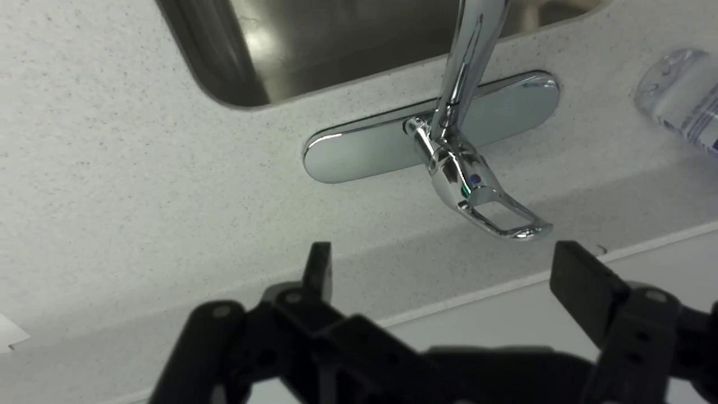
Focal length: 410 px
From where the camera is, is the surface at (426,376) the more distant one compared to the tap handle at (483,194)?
no
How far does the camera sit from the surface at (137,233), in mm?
413 mm
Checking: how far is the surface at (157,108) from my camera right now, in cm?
34.0 cm
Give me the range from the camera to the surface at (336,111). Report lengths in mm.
374 mm
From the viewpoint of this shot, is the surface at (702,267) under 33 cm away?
no
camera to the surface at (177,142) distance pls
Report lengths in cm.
36.2 cm
